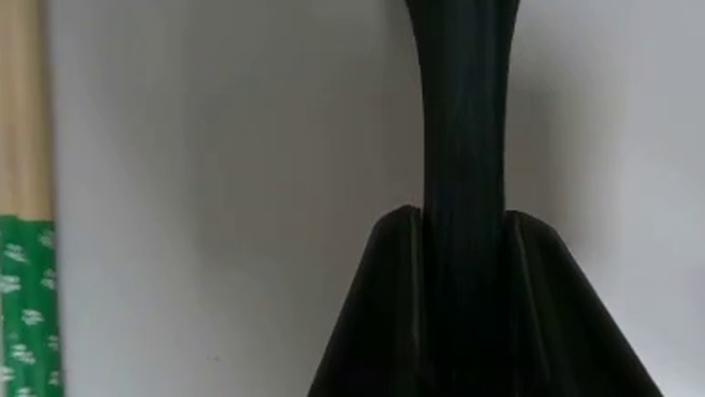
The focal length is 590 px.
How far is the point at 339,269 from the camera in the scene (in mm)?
151

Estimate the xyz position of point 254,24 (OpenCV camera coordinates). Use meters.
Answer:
(-0.022, -0.039, 0.140)

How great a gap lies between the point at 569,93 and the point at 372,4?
0.050 metres

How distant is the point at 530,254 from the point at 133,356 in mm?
110

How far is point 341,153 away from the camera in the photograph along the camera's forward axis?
0.476ft

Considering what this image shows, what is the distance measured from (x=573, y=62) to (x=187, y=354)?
0.399 ft

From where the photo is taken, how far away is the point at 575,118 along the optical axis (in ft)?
0.446

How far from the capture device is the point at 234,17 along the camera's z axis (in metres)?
0.141

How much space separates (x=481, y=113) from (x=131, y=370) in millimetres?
115

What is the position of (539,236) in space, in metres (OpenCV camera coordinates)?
(0.036, 0.007, 0.112)

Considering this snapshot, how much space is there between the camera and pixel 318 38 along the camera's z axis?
0.140m

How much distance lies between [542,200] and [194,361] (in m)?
0.100

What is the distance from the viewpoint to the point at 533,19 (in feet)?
0.441

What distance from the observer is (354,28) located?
5.47 inches

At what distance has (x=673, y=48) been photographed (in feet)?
0.432

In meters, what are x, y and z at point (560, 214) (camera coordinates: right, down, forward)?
(0.051, 0.004, 0.141)

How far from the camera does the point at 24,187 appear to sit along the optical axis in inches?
5.89
